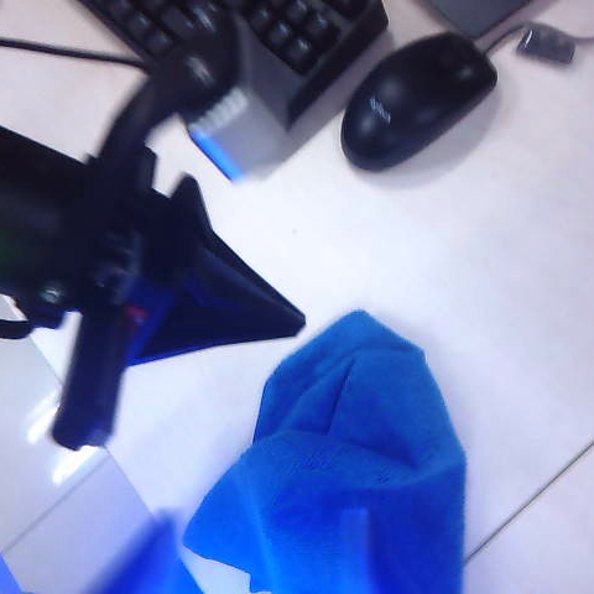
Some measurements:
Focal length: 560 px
If the gripper slid straight sideways into the black mouse near (426, 86), which side of the black mouse near (426, 86), as the camera sees it, would not take the hit, left or right? Right
If the left and right halves of the photo were swapped, would the black mouse near (426, 86) end up in the left half? Yes
